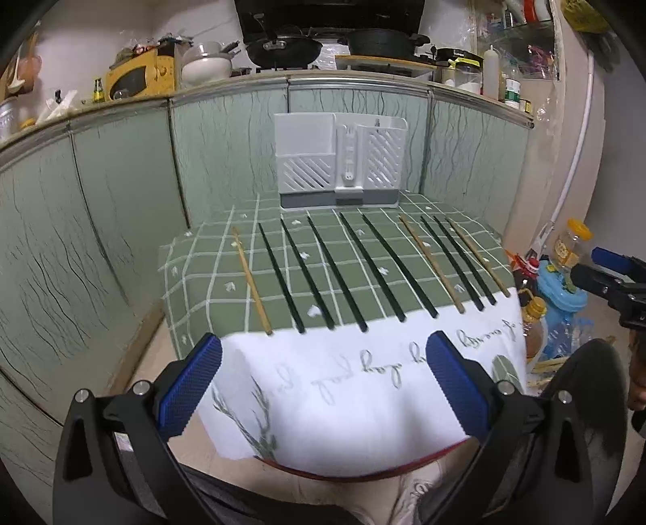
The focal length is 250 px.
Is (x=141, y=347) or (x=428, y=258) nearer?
(x=428, y=258)

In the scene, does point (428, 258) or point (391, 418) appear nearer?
point (391, 418)

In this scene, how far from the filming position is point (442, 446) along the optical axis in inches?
5.57

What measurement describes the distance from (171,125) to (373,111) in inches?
28.02

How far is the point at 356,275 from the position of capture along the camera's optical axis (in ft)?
1.016

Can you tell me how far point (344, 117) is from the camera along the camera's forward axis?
42.8 cm

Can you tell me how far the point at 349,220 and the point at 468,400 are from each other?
1.262 ft

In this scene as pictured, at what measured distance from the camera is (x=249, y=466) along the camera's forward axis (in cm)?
44.8

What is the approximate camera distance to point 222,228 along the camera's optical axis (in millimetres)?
401

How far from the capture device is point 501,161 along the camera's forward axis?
67.0 centimetres

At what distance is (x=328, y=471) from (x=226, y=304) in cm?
20.2

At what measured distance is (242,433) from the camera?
23.5 centimetres

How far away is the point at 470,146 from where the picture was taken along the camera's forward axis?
659mm

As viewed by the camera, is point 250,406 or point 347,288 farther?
point 347,288

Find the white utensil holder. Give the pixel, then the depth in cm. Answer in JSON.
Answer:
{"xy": [339, 160], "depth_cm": 41.6}

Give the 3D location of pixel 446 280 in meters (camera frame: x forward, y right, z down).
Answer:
(0.302, 0.165, 0.017)

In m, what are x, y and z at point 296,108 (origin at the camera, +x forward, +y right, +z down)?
(0.660, -0.083, -0.497)

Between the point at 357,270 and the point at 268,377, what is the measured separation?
0.578ft
